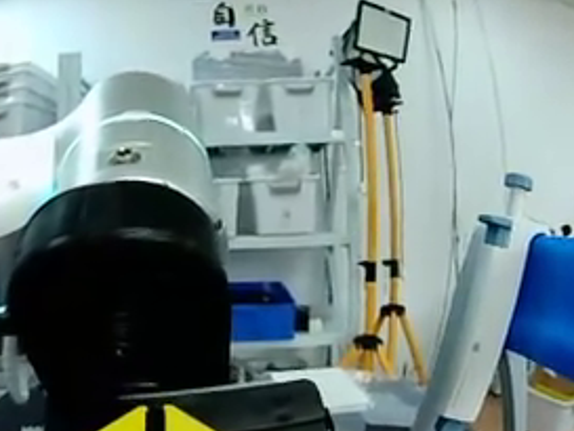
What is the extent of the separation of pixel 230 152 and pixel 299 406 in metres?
2.06

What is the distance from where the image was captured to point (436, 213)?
252.4cm

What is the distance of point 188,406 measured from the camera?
0.14 metres

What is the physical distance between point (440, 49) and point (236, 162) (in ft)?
5.04

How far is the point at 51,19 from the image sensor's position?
2.18 metres

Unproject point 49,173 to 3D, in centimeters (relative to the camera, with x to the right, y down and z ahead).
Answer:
(-15.2, -3.0, 25.8)

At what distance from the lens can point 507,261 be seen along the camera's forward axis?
231 millimetres

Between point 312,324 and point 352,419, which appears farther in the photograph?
point 312,324

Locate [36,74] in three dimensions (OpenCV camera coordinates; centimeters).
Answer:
(-111.0, -68.7, 174.6)

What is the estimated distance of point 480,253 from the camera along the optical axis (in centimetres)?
24.1

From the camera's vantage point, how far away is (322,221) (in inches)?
89.10

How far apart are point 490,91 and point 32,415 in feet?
9.65

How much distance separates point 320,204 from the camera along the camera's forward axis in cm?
226.5

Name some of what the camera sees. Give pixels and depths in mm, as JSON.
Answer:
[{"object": "pipette", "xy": [459, 371], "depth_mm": 234}]

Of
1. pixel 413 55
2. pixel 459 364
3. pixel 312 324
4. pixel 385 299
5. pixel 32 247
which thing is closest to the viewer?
pixel 32 247

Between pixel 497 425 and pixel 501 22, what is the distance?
249.3 cm

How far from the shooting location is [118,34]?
224.1 centimetres

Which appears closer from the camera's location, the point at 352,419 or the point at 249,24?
the point at 352,419
